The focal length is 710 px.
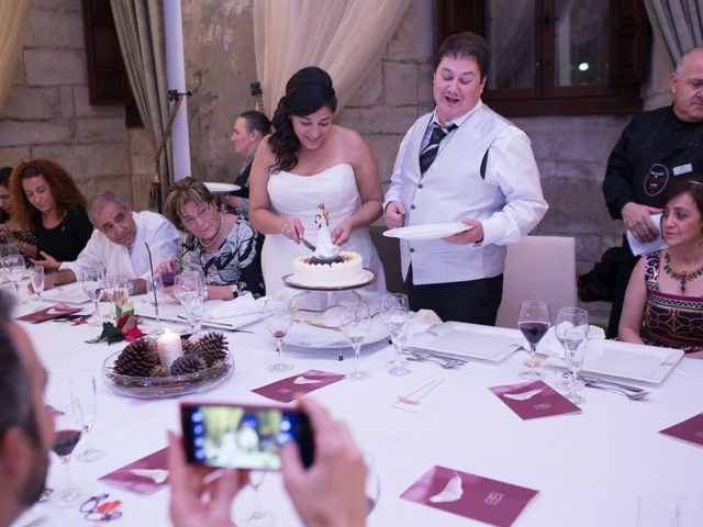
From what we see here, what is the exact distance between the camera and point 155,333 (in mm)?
2320

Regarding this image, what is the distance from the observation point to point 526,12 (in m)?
4.61

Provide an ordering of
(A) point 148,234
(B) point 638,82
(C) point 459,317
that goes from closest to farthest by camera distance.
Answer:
1. (C) point 459,317
2. (A) point 148,234
3. (B) point 638,82

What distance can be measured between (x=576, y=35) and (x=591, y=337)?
3074 millimetres

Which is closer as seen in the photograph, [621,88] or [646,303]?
[646,303]

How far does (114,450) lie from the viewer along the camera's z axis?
147cm

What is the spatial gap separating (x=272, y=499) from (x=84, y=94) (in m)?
5.45

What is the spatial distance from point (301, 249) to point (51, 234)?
74.2 inches

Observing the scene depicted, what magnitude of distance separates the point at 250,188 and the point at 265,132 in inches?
49.3

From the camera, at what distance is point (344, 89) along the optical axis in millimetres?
4383

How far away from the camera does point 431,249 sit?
9.25ft

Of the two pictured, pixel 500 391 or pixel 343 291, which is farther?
pixel 343 291

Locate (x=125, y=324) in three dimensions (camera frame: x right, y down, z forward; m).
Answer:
(-0.71, 0.19, 2.25)

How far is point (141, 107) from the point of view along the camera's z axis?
565 cm

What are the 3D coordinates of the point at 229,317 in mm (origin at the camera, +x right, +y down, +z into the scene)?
(-412, 183, 2391)

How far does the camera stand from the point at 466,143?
8.90 feet

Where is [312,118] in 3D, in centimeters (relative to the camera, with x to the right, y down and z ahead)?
(-16, -60, 292)

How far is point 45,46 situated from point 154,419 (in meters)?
4.98

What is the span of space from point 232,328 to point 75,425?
3.28 ft

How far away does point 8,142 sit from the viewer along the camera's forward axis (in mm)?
5562

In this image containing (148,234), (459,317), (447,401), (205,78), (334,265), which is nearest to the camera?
(447,401)

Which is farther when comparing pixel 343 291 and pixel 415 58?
pixel 415 58

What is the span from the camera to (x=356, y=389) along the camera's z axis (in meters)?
1.74
